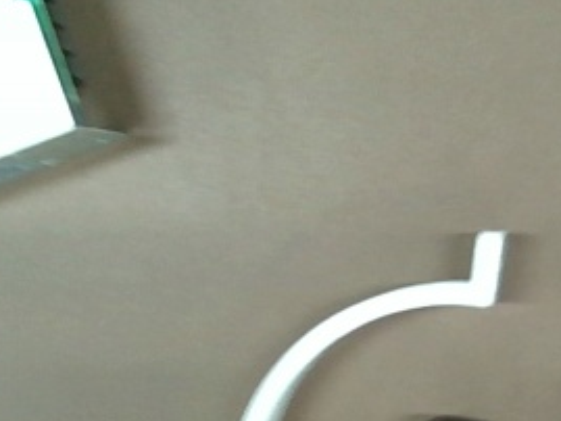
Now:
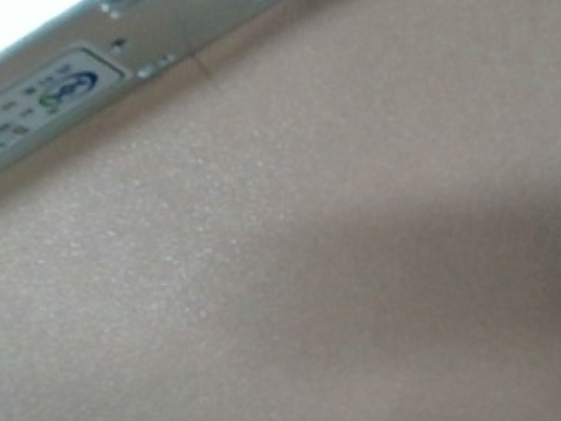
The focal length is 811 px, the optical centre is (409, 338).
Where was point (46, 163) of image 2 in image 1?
[2, 193]
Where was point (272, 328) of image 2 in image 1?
[91, 296]
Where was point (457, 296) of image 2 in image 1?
[178, 303]
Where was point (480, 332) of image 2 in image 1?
[186, 322]
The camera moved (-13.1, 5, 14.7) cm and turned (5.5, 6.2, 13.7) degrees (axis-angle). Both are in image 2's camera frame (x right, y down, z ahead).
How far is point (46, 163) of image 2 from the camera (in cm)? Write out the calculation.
Match in image 1: (2, 193)
Lens distortion: small
Corrected for the turn = (2, 193) rotated by (-5.5, -6.2, -13.7) degrees = (-126, 381)
Parallax in y = 381 − 163 = 218 px
Pixels from centre = 381 − 338 = 43 px
Depth = (focal length × move down − pixels from centre × move ahead) / parallax = (811 × 5 − 43 × 14.7) / 218 = (4055 − 632.1) / 218 = 3422.9 / 218 = 15.7 cm
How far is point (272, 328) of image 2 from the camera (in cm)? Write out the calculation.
Match in image 1: (91, 296)
Lens distortion: small
Corrected for the turn = (91, 296) rotated by (-5.5, -6.2, -13.7) degrees = (-7, 465)
Parallax in x = -7 − 272 = -279 px
Pixels from centre = -7 − 409 = -416 px
Depth = (focal length × move right − pixels from centre × move ahead) / parallax = (811 × (-13.1) − (-416) × 14.7) / (-279) = (-10624.1 − (-6115.2)) / (-279) = -4508.9 / (-279) = 16.2 cm
